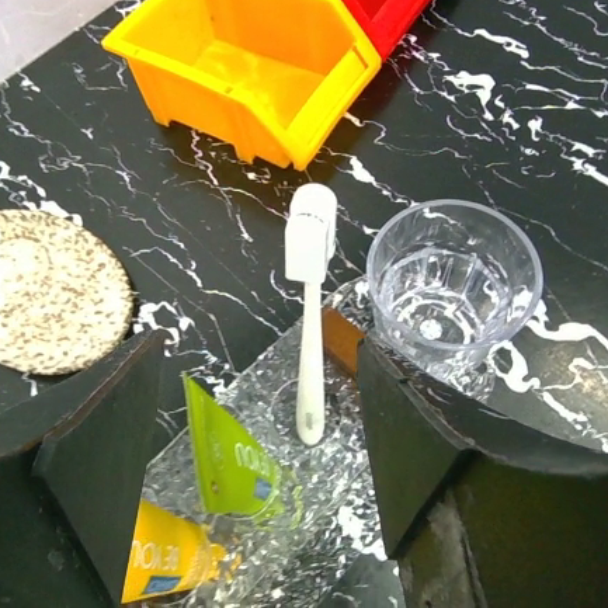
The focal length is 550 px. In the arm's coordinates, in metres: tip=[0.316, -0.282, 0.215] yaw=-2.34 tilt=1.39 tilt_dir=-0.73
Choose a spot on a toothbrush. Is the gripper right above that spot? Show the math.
Toothbrush: pixel (313, 204)
Going straight down, the gripper lands at: (313, 472)
Offset right in the picture ≈ 0.016 m
Offset up in the picture ≈ 0.051 m
Picture right, in the arm's axes = (cos(yaw), sin(yaw)) = (cos(-2.34), sin(-2.34)) = (-0.696, -0.718)
Picture up, in the arm's axes = (-sin(yaw), cos(yaw)) = (0.718, -0.696)
Move = offset right · picture right + offset up · picture up = 0.016 · (-0.696, -0.718) + 0.051 · (0.718, -0.696) = (0.025, -0.047) m
Target = tip + move = (0.316, -0.282) + (0.025, -0.047) = (0.341, -0.329) m
Length of the move = √(0.025² + (-0.047)²) = 0.053 m
Lined up (within 0.02 m)? 0.053 ≥ 0.02, so no
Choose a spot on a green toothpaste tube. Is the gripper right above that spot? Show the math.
Green toothpaste tube: pixel (239, 478)
Going straight down, the gripper lands at: (313, 472)
Offset right in the picture ≈ -0.019 m
Offset up in the picture ≈ -0.022 m
Picture right, in the arm's axes = (cos(yaw), sin(yaw)) = (cos(-2.34), sin(-2.34)) = (-0.696, -0.718)
Picture up, in the arm's axes = (-sin(yaw), cos(yaw)) = (0.718, -0.696)
Move = offset right · picture right + offset up · picture up = -0.019 · (-0.696, -0.718) + (-0.022) · (0.718, -0.696) = (-0.003, 0.029) m
Target = tip + move = (0.316, -0.282) + (-0.003, 0.029) = (0.313, -0.253) m
Length of the move = √((-0.003)² + 0.029²) = 0.029 m
Lined up (within 0.02 m)? 0.029 ≥ 0.02, so no
